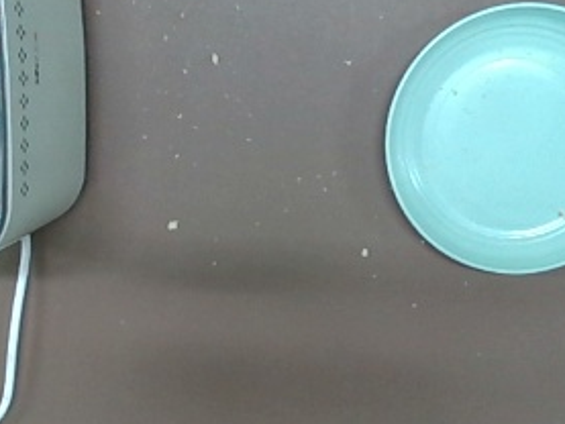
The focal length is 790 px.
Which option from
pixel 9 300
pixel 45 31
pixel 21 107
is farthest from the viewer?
pixel 9 300

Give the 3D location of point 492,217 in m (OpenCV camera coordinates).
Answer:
(0.160, 0.004, 0.607)

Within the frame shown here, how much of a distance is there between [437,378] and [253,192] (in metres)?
0.210

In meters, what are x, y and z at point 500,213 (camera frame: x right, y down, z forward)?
(0.166, 0.001, 0.606)

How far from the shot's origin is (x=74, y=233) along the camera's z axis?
2.056 ft

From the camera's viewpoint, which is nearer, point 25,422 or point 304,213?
point 304,213

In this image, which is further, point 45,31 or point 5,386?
point 5,386

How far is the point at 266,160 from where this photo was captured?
24.06 inches

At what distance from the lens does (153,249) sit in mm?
627

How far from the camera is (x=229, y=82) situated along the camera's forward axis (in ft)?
1.975

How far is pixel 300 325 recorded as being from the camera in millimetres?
634

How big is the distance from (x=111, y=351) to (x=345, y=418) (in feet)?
0.654

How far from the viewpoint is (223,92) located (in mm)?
603

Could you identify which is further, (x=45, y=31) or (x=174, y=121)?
(x=174, y=121)

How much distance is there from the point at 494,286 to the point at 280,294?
0.553 feet

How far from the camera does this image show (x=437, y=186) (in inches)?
23.74

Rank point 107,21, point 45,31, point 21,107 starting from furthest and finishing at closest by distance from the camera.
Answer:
point 107,21
point 45,31
point 21,107

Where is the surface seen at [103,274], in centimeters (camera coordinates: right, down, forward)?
(-14.4, 5.0, 63.2)

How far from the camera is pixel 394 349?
0.635 meters

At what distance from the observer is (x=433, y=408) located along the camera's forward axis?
643mm

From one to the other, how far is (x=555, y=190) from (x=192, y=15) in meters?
0.305

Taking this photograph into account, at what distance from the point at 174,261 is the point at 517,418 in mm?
305

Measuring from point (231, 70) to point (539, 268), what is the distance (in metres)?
0.278
